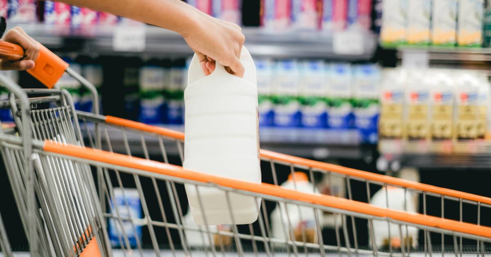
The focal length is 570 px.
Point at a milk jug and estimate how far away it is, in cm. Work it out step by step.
Pixel: (222, 140)
Edges: (221, 65), (222, 222)
Apparent size = sqrt((222 - 221)^2 + (222 - 65)^2) = 157 px
Actual size: about 25.3 cm
Distance = focal length * actual size / apparent size = 570 * 25.3 / 157 = 91.9 cm
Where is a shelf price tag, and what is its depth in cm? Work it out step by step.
Pixel: (129, 39)
Edges: (112, 41), (145, 37)
Apparent size = sqrt((145 - 112)^2 + (41 - 37)^2) = 33 px
Actual size: about 7.9 cm
Distance = focal length * actual size / apparent size = 570 * 7.9 / 33 = 136.5 cm
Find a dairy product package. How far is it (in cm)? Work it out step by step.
Pixel: (366, 101)
Edges: (365, 65), (368, 142)
Apparent size = sqrt((368 - 365)^2 + (142 - 65)^2) = 77 px
Actual size: about 19.7 cm
Distance = focal length * actual size / apparent size = 570 * 19.7 / 77 = 145.8 cm
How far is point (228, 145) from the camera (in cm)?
91.1
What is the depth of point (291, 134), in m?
1.456
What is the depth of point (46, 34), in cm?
138.2
